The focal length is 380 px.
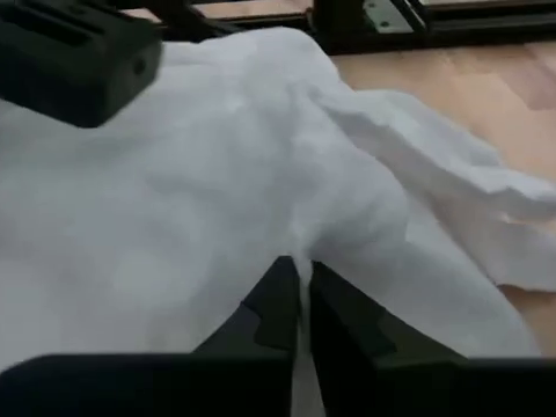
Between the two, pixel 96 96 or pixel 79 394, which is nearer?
pixel 79 394

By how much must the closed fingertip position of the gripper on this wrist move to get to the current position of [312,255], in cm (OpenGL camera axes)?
(0.4, 0.4, -1.4)

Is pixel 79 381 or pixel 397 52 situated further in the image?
pixel 397 52

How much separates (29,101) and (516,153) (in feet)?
0.99

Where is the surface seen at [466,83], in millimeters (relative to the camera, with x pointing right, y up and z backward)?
(173, 115, -349)

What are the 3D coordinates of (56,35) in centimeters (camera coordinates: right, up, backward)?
(-5.6, 4.3, -9.2)

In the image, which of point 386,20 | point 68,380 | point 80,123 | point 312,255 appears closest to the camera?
point 68,380

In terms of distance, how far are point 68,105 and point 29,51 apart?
15mm

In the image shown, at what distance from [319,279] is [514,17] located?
0.47 metres

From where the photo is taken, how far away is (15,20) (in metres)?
0.09

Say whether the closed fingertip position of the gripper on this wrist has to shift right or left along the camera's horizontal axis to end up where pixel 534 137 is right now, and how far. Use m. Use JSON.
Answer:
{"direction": "right", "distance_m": 0.189}

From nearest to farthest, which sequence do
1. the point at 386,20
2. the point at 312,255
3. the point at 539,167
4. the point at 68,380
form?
the point at 68,380 → the point at 312,255 → the point at 539,167 → the point at 386,20

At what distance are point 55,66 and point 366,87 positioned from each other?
305 millimetres

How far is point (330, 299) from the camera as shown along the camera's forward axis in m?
0.08

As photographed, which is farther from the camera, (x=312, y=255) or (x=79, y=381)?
(x=312, y=255)

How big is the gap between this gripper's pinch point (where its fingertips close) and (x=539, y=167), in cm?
24.3

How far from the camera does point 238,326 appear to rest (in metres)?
0.07

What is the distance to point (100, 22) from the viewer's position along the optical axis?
9.6 centimetres

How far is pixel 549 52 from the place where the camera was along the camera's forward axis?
0.39 meters

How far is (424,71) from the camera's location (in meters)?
0.37

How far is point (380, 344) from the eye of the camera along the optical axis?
0.201 ft

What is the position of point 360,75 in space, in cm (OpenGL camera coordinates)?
(8.0, 12.8, -36.6)

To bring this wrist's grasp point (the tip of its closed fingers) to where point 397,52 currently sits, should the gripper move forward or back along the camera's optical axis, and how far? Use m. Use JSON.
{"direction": "forward", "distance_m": 0.288}

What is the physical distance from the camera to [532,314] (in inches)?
7.52

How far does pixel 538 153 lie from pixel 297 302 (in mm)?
279

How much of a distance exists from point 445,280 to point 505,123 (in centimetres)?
22.0

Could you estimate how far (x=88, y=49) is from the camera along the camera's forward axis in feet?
0.30
